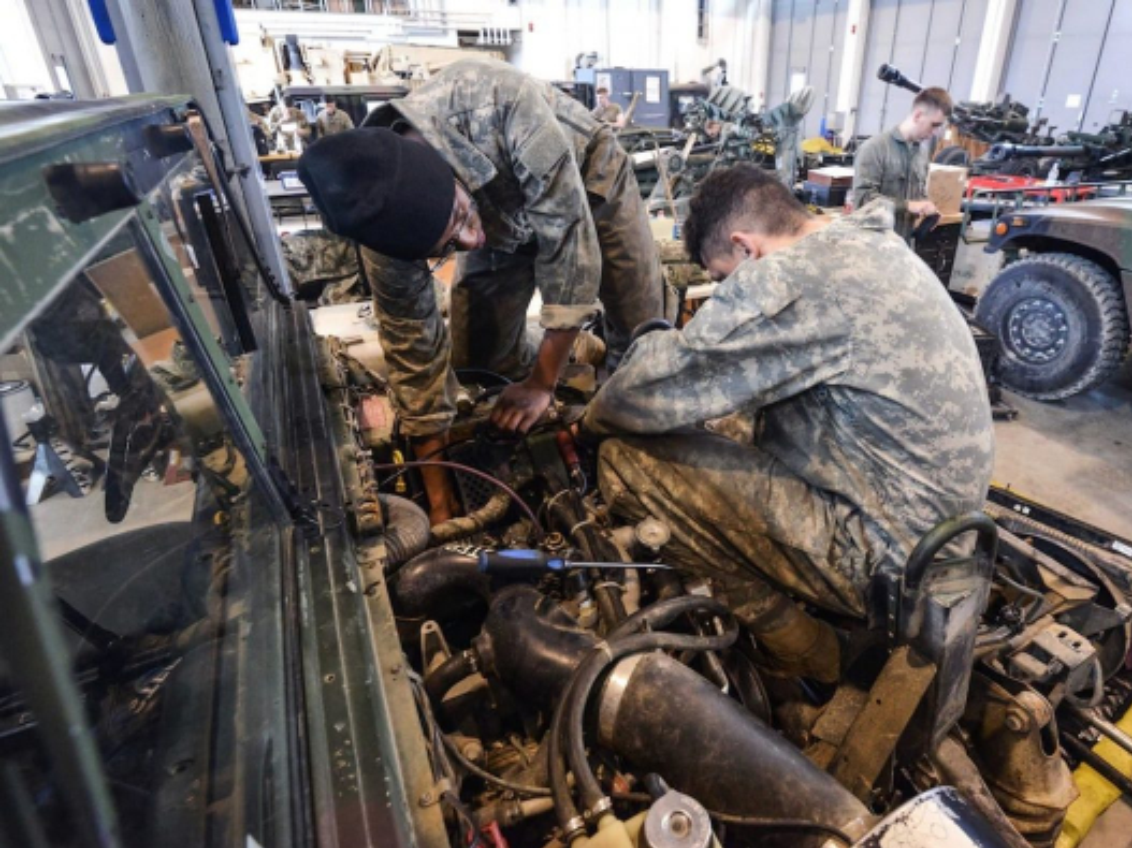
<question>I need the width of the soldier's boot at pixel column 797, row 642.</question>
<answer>Just about 0.10 m.</answer>
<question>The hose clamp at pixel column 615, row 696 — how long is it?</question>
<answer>Approximately 0.11 m.</answer>
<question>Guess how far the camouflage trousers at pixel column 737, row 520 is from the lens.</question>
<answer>1.46 m from the camera.</answer>
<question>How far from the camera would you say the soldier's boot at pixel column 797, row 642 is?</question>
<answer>Its depth is about 1.38 m.</answer>
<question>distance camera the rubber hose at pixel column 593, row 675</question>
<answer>Maybe 1.06 m.</answer>
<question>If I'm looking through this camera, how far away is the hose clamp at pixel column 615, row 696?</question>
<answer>It's roughly 1.08 m from the lens.</answer>
